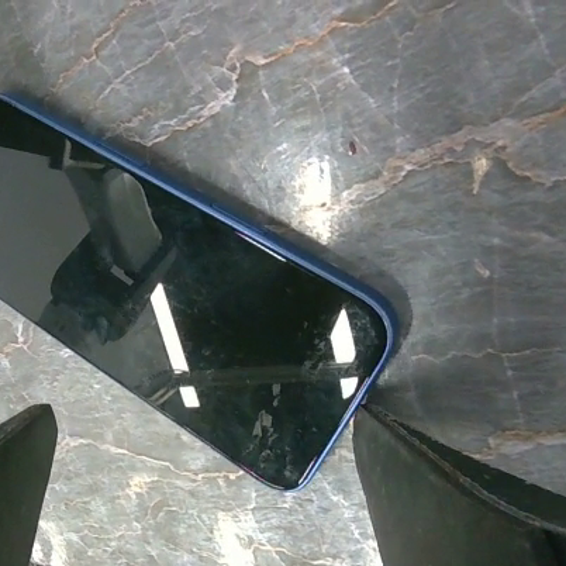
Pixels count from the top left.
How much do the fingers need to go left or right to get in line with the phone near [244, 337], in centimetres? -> The off-center distance of the phone near [244, 337] from the gripper centerline is 1.1 centimetres right.
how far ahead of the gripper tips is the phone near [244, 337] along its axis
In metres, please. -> The gripper's remaining advance to be level with the phone near [244, 337] is 0.020 metres.
